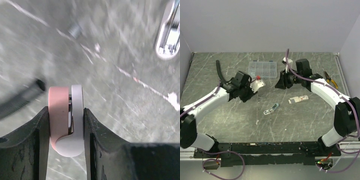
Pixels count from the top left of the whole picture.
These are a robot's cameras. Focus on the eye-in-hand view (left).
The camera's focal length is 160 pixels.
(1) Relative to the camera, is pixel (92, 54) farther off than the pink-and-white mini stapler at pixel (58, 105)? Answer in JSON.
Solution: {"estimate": true}
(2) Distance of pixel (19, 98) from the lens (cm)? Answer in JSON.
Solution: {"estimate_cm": 23.6}
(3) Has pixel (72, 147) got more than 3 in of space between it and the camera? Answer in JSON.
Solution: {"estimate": true}
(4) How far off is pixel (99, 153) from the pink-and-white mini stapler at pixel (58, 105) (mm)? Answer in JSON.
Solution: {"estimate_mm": 64}
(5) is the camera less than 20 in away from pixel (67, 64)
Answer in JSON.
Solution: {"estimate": true}
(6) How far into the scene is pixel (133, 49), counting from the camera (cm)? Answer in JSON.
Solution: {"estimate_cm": 22.4}
